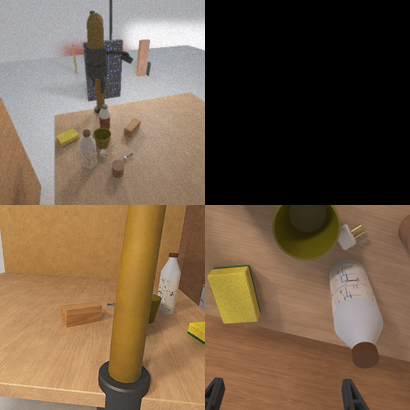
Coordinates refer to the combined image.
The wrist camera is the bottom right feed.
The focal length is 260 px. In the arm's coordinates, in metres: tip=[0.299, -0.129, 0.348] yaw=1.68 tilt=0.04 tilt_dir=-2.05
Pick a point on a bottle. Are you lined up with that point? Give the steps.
Bottle: at (355, 312)
Where the gripper would land: (303, 220)
Error right in the picture ≈ 0.072 m
Error up in the picture ≈ -0.071 m
Picture right, in the arm's axes = (cos(yaw), sin(yaw)) = (cos(1.68), sin(1.68)) = (-0.109, 0.994)
Picture up, in the arm's axes = (-sin(yaw), cos(yaw)) = (-0.994, -0.109)
Move = error right × picture right + error up × picture up = 0.072 × (-0.109, 0.994) + (-0.071) × (-0.994, -0.109) = (0.063, 0.079) m
Target = tip + move = (0.299, -0.129) + (0.063, 0.079) = (0.362, -0.050) m
Distance to move = √(0.063² + 0.079²) = 0.101 m
Lined up (within 0.02 m)? 0.101 ≥ 0.02, so no
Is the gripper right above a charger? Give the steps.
Charger: at (348, 236)
Where the gripper would land: (303, 220)
Error right in the picture ≈ 0.068 m
Error up in the picture ≈ -0.014 m
Picture right, in the arm's axes = (cos(yaw), sin(yaw)) = (cos(1.68), sin(1.68)) = (-0.109, 0.994)
Picture up, in the arm's axes = (-sin(yaw), cos(yaw)) = (-0.994, -0.109)
Move = error right × picture right + error up × picture up = 0.068 × (-0.109, 0.994) + (-0.014) × (-0.994, -0.109) = (0.007, 0.069) m
Target = tip + move = (0.299, -0.129) + (0.007, 0.069) = (0.306, -0.060) m
Distance to move = √(0.007² + 0.069²) = 0.069 m
Lined up (within 0.02 m)? 0.069 ≥ 0.02, so no
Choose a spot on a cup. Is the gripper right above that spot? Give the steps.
Cup: at (306, 230)
Where the gripper would land: (303, 220)
Error right in the picture ≈ 0.004 m
Error up in the picture ≈ -0.016 m
Picture right, in the arm's axes = (cos(yaw), sin(yaw)) = (cos(1.68), sin(1.68)) = (-0.109, 0.994)
Picture up, in the arm's axes = (-sin(yaw), cos(yaw)) = (-0.994, -0.109)
Move = error right × picture right + error up × picture up = 0.004 × (-0.109, 0.994) + (-0.016) × (-0.994, -0.109) = (0.015, 0.006) m
Target = tip + move = (0.299, -0.129) + (0.015, 0.006) = (0.314, -0.123) m
Distance to move = √(0.015² + 0.006²) = 0.016 m
Lined up (within 0.02 m)? 0.016 < 0.02, so yes
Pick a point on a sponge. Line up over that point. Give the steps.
Sponge: at (235, 293)
Where the gripper would land: (303, 220)
Error right in the picture ≈ -0.118 m
Error up in the picture ≈ -0.122 m
Picture right, in the arm's axes = (cos(yaw), sin(yaw)) = (cos(1.68), sin(1.68)) = (-0.109, 0.994)
Picture up, in the arm's axes = (-sin(yaw), cos(yaw)) = (-0.994, -0.109)
Move = error right × picture right + error up × picture up = -0.118 × (-0.109, 0.994) + (-0.122) × (-0.994, -0.109) = (0.134, -0.104) m
Target = tip + move = (0.299, -0.129) + (0.134, -0.104) = (0.433, -0.233) m
Distance to move = √(0.134² + (-0.104)²) = 0.170 m
Lined up to begin with (within 0.02 m)? 0.170 ≥ 0.02, so no
